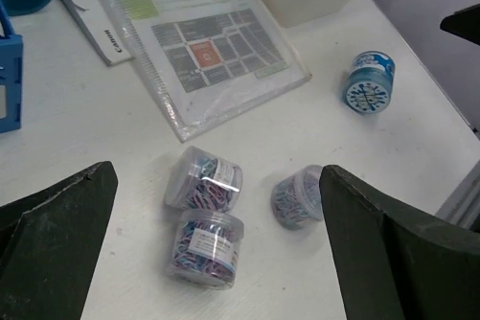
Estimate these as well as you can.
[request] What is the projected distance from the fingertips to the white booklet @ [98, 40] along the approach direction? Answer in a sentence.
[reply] Along where the gripper points, the separation between its tips and the white booklet @ [98, 40] is 247 millimetres.
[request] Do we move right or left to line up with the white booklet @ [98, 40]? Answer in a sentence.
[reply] Relative to the gripper, the white booklet @ [98, 40] is on the left.
